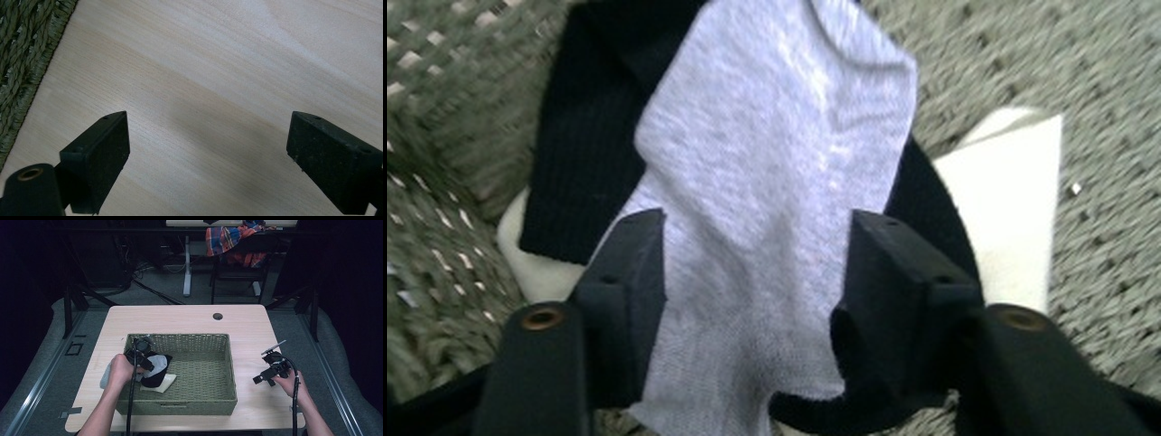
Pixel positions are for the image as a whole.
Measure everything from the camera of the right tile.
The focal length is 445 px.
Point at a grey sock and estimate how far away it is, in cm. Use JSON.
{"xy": [776, 154], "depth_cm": 11.5}
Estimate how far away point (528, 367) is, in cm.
6.3
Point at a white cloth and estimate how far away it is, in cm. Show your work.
Location: (1011, 193)
Opposite edges: (956, 203), (1053, 211)
Size in pixels = sqrt((1053 - 956)^2 + (211 - 203)^2) = 97 px
True size: about 3.1 cm
Distance = focal length * true size / size in pixels = 445 * 3.1 / 97 = 14.2 cm
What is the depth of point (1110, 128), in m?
0.154
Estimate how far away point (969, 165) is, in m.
0.141
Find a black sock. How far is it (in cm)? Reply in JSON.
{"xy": [579, 131], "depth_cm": 13.2}
